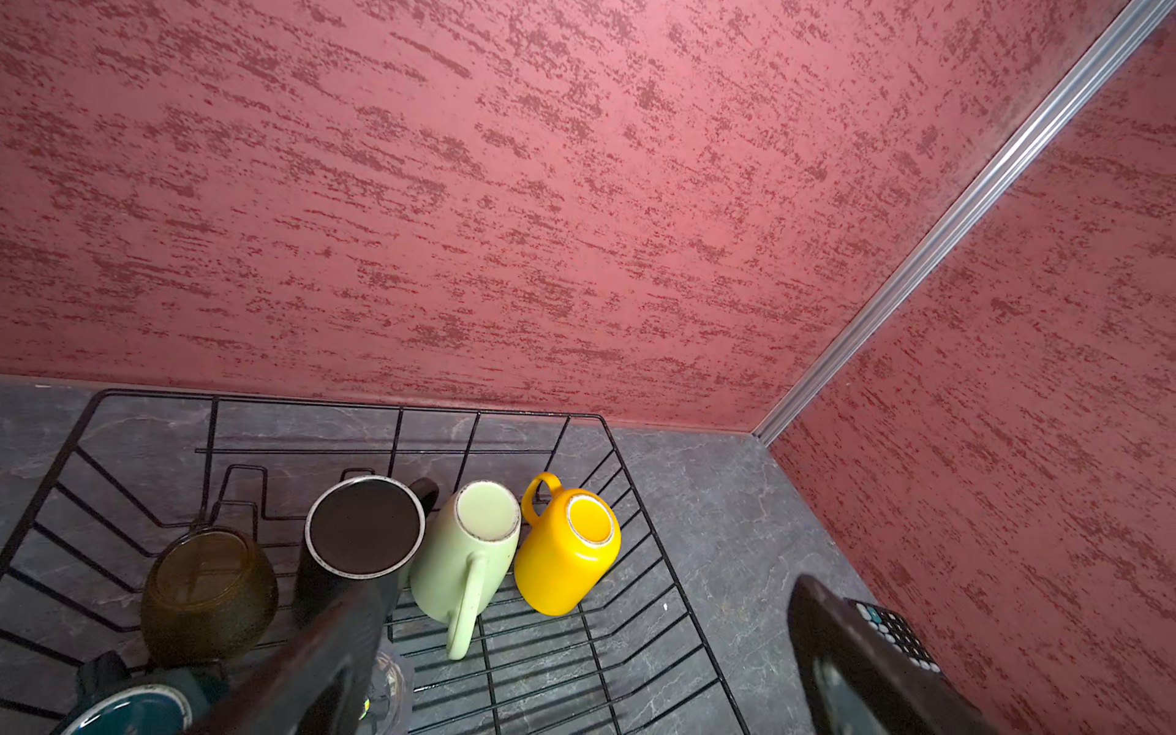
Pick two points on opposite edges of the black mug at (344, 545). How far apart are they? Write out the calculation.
Real size ≈ 7.1 cm
Edges: (304, 531), (405, 567)
Size in pixels = √((405 − 304)² + (567 − 531)²) = 107 px
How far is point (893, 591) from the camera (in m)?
0.74
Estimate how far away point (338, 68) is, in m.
0.33
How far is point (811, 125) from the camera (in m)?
0.50
